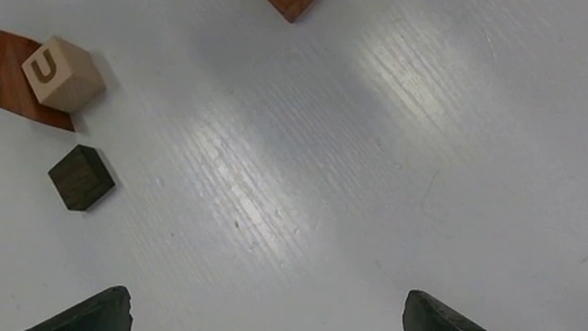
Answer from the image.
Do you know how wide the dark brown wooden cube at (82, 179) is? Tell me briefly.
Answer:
Approximately 0.031 m.
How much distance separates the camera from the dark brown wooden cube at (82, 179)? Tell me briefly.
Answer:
Roughly 0.317 m.
